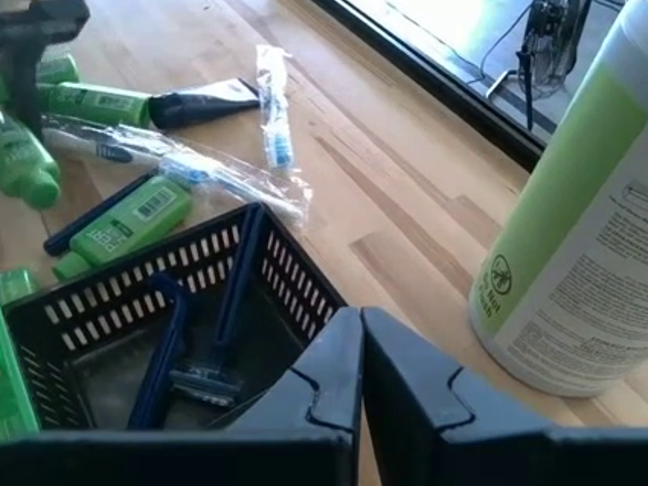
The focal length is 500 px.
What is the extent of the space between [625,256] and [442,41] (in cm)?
226.1

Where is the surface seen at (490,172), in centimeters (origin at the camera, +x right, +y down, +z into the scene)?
(14.1, -6.0, 41.9)

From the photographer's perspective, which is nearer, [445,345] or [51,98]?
[445,345]

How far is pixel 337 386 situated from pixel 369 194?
1.080ft

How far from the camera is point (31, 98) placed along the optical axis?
36.3cm

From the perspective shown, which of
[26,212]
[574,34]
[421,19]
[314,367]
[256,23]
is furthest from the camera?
[421,19]

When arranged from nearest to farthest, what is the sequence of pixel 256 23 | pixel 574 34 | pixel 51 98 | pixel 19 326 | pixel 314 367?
pixel 314 367 → pixel 19 326 → pixel 51 98 → pixel 256 23 → pixel 574 34

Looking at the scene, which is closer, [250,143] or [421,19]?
[250,143]

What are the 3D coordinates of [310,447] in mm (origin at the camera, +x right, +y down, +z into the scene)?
(-1, 14, 34)

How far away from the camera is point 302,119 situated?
1.453 feet

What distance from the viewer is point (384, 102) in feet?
1.54

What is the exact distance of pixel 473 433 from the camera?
0.185 ft

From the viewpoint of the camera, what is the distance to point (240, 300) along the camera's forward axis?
0.920ft

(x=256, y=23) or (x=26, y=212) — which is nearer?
(x=26, y=212)

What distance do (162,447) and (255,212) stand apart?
263 mm

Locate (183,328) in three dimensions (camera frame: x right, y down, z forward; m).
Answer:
(-0.080, 0.048, 0.280)

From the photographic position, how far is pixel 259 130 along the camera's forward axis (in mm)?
429

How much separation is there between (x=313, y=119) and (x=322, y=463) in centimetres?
43.0

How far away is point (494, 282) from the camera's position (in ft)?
0.95

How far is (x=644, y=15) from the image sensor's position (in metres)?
0.17

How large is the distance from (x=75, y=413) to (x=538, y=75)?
1.88 m

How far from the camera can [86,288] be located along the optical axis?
260 millimetres

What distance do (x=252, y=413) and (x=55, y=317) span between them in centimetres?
24.4
